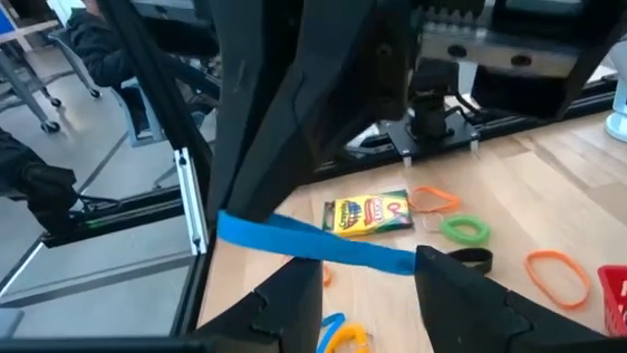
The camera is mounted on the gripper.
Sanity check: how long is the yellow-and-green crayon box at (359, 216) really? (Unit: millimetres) About 112 millimetres, I think.
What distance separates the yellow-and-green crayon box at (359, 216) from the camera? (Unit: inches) It's 18.5 inches away.
